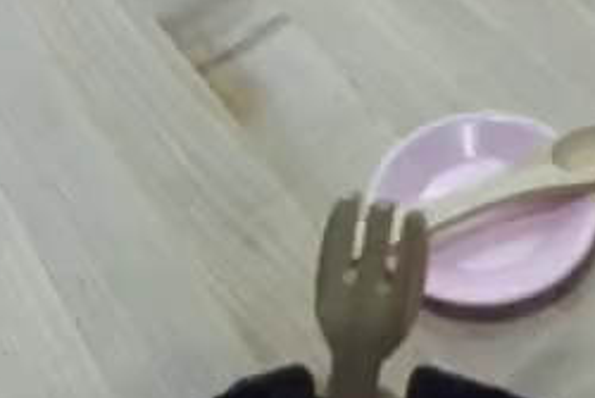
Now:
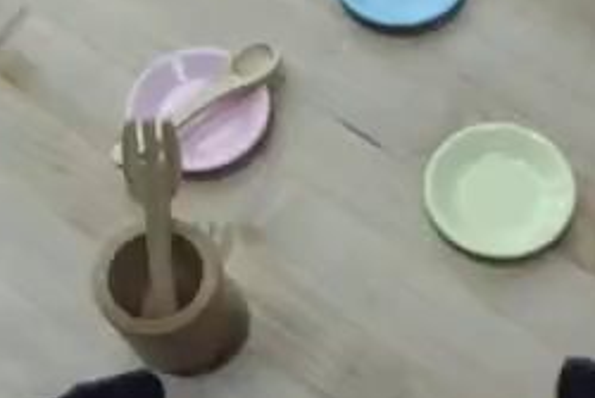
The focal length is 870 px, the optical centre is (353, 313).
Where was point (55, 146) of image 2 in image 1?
[257, 210]
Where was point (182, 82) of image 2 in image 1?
[468, 159]
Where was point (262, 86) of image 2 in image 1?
[594, 194]
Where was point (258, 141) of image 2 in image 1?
[562, 280]
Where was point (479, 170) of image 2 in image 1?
out of view
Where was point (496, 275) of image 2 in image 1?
out of view
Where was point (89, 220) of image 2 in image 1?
[264, 333]
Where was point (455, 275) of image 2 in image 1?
out of view
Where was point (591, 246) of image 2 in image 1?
out of view
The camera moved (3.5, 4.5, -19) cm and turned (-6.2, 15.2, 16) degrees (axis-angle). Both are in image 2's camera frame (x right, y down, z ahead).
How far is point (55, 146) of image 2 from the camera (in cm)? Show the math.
Match in image 1: (257, 210)
Lens distortion: small
With the camera's turn undone = (257, 210) rotated by (6.2, -15.2, -16) degrees = (-33, 170)
Disparity in x = -33 - 55 = -88 px
Pixels from centre = -33 - 353 = -386 px
Depth = (focal length * move right - pixels from centre * move ahead) / disparity = (870 * 3.5 - (-386) * (-19)) / (-88) = (3045 - 7334) / (-88) = -4289 / (-88) = 48.7 cm
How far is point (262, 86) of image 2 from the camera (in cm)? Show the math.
Match in image 1: (594, 194)
Lens distortion: small
With the camera's turn undone = (594, 194) rotated by (6.2, -15.2, -16) degrees = (308, 72)
Disparity in x = 308 - 262 = 46 px
Pixels from centre = 308 - 353 = -45 px
Depth = (focal length * move right - pixels from centre * move ahead) / disparity = (870 * 3.5 - (-45) * (-19)) / 46 = (3045 - 855) / 46 = 2190 / 46 = 47.6 cm
